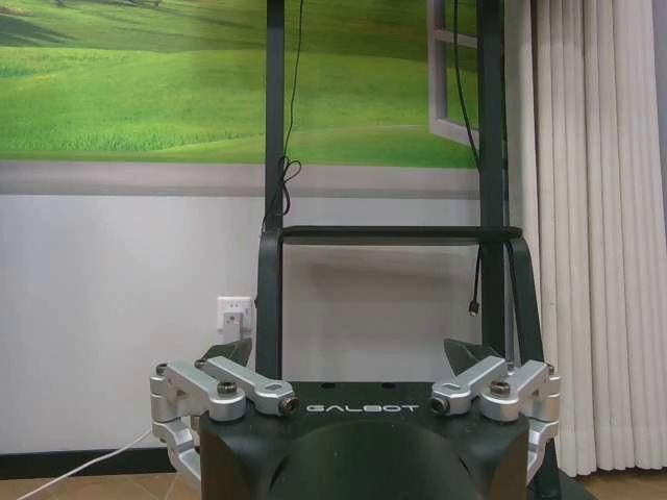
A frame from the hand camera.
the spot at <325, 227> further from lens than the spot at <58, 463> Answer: Nope.
